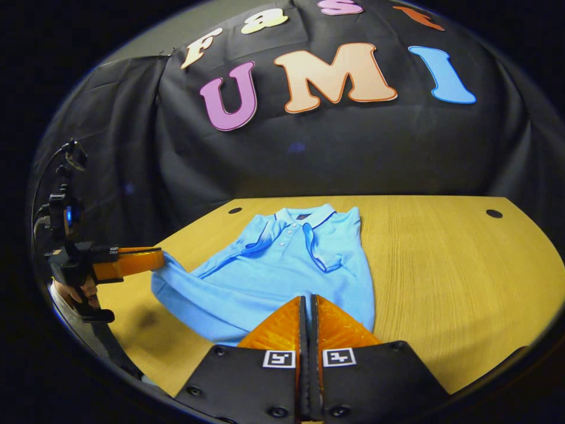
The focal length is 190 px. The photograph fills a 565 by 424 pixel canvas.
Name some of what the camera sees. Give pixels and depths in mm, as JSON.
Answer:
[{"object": "light blue polo shirt", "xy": [284, 265], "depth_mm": 332}, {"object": "wooden table", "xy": [460, 265], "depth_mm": 192}]

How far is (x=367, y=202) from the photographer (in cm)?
52.4

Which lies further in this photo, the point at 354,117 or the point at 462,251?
the point at 354,117

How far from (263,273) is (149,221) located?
0.758 meters

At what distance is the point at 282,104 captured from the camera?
1.762ft

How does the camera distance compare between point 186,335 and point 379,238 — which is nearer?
point 186,335

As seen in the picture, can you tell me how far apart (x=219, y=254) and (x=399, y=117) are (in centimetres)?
64.9

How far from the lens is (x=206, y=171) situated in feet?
2.670

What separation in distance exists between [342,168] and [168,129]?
897 mm

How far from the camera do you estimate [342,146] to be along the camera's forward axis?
0.539 meters

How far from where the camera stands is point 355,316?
188 millimetres

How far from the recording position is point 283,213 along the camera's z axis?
0.537m

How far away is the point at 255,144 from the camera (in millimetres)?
652

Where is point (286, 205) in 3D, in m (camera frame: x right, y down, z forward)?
(0.013, -0.024, 0.645)

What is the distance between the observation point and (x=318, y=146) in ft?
1.876

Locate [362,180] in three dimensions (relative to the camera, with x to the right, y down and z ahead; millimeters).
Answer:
(260, -119, 564)

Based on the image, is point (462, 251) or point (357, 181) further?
point (357, 181)

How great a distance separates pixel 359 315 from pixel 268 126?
657mm
